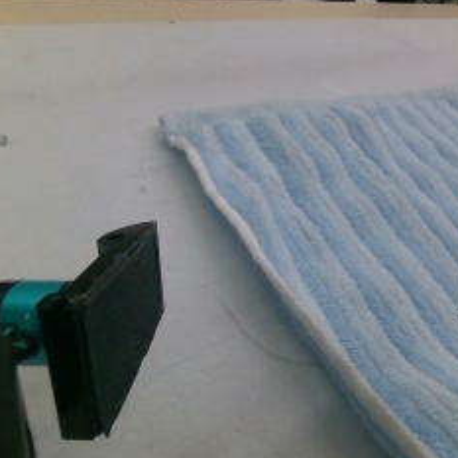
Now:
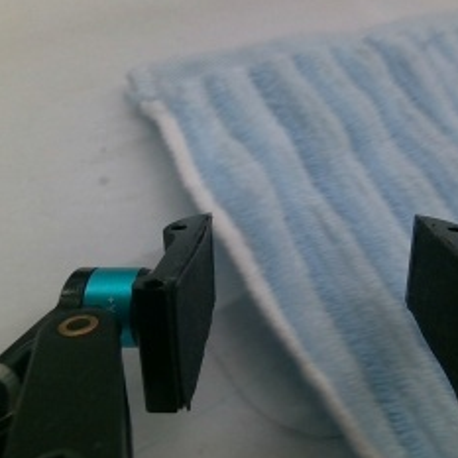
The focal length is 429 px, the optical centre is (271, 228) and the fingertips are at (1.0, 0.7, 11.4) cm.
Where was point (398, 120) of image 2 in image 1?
[354, 165]
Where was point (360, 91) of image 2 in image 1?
[327, 142]
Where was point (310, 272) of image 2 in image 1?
[293, 257]
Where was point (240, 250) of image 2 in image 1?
[248, 233]
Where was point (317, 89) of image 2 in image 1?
[296, 138]
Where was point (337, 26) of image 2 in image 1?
[309, 97]
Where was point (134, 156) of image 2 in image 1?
[164, 175]
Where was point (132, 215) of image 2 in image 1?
[164, 213]
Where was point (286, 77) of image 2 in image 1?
[273, 129]
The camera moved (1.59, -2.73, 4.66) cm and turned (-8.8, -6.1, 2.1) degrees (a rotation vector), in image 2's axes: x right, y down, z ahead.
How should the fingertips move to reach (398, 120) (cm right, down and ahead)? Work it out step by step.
In image 1: (354, 165)
Lens distortion: small
Corrected for the turn = (354, 165) rotated by (8.8, 6.1, -2.1) degrees = (403, 89)
Parallax in y = 89 - 120 = -31 px
Pixels from centre = 89 - 228 = -139 px
Depth = (focal length * move down - pixels from centre * move ahead) / parallax = (429 * (-2.73) - (-139) * 4.66) / (-31) = (-1171.17 - (-647.74)) / (-31) = -523.43 / (-31) = 16.9 cm
Right of the camera = (x - centre x) * depth / focal length = (398 - 271) * 16.9 / 429 = 5.0 cm
Down from the camera = (y - centre y) * depth / focal length = (120 - 228) * 16.9 / 429 = -4.3 cm
Offset = (right, down, depth) - fingertips = (5.0, -4.3, 16.9) - (1.0, 0.7, 11.4) = (4.0, -5.0, 5.5) cm
Is that point where the fingertips would close? no
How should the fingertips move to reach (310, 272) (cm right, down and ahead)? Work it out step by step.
In image 1: (293, 257)
Lens distortion: small
Corrected for the turn = (293, 257) rotated by (8.8, 6.1, -2.1) degrees = (339, 189)
Parallax in y = 189 - 272 = -83 px
Pixels from centre = 189 - 228 = -39 px
Depth = (focal length * move down - pixels from centre * move ahead) / parallax = (429 * (-2.73) - (-39) * 4.66) / (-83) = (-1171.17 - (-181.74)) / (-83) = -989.43 / (-83) = 11.9 cm
Right of the camera = (x - centre x) * depth / focal length = (310 - 271) * 11.9 / 429 = 1.1 cm
Down from the camera = (y - centre y) * depth / focal length = (272 - 228) * 11.9 / 429 = 1.2 cm
Offset = (right, down, depth) - fingertips = (1.1, 1.2, 11.9) - (1.0, 0.7, 11.4) = (0.1, 0.5, 0.5) cm
Is that point where the fingertips would close? yes
